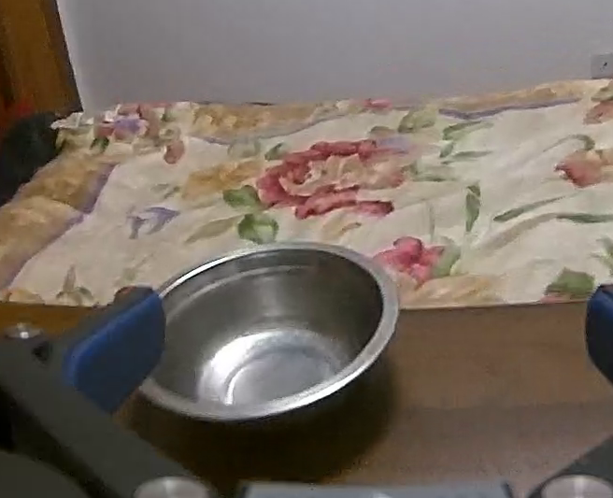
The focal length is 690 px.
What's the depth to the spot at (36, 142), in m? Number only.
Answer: 1.30
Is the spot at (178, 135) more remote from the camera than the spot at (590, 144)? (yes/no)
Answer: yes
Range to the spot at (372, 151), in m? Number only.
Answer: 1.20
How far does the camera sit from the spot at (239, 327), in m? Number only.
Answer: 0.36
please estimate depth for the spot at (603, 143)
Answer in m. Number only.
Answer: 1.06
